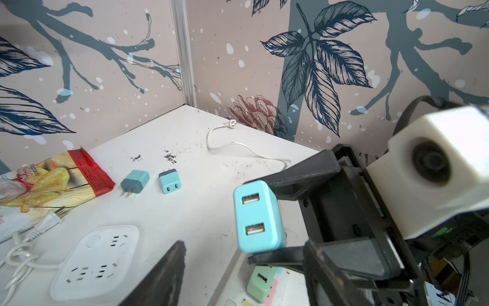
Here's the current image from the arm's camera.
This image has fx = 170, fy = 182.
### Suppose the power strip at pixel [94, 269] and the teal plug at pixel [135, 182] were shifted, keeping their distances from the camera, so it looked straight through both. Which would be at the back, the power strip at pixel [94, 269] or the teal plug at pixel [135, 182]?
The teal plug

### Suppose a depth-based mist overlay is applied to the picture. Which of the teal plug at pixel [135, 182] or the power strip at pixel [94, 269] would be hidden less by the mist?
The power strip

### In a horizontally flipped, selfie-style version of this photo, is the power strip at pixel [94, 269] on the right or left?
Right

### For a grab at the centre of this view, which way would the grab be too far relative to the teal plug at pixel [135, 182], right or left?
Right

